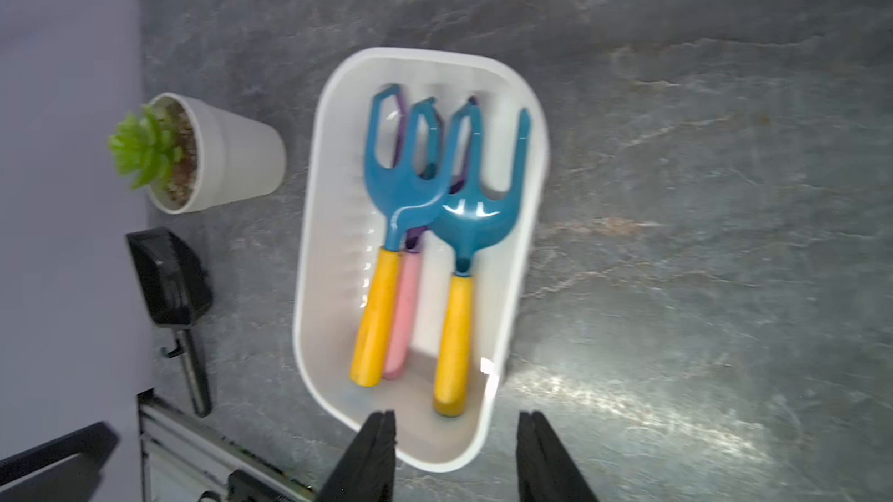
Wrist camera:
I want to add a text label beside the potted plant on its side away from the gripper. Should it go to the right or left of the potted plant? left
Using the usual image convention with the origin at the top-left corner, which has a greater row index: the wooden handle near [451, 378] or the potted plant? the wooden handle
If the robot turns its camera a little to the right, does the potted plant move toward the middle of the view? no
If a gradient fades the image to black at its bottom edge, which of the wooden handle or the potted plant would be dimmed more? the wooden handle
